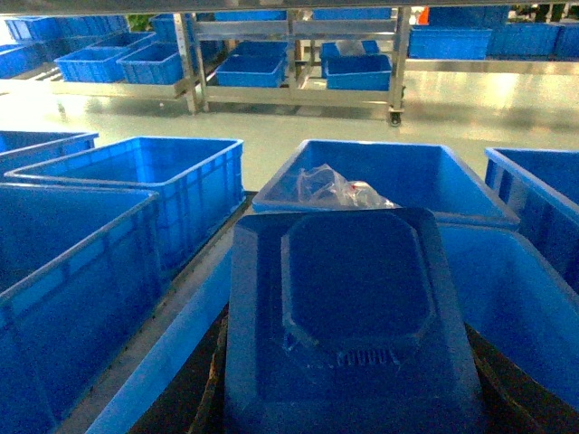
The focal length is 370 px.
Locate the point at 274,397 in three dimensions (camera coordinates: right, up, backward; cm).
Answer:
(-0.4, -2.9, -6.1)

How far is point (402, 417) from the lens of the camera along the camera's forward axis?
0.200ft

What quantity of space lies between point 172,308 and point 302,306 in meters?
0.546

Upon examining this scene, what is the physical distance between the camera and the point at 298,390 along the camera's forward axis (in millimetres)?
62

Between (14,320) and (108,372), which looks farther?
(108,372)

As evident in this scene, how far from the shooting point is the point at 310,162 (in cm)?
89.9

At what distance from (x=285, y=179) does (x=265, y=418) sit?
604 mm

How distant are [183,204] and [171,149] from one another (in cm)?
39.0

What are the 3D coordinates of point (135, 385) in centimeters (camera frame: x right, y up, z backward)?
(-9.7, -9.5, -21.8)

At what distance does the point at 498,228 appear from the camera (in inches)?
17.22

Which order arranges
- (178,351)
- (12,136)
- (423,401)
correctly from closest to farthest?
(423,401) < (178,351) < (12,136)

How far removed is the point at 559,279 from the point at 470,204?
0.913 feet

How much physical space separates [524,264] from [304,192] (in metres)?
0.424

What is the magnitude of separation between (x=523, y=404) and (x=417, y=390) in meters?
0.017

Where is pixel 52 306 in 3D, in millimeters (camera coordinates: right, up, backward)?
(-239, -77, -354)

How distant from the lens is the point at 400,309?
2.65 inches

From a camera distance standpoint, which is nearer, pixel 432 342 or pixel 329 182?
pixel 432 342

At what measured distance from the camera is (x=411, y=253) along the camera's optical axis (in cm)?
7.4

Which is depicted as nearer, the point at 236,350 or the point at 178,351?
the point at 236,350

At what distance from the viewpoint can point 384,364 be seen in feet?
0.211

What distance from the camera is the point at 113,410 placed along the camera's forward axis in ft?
0.662

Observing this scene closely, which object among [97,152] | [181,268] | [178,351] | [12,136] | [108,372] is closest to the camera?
[178,351]

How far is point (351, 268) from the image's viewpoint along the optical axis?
0.071 metres
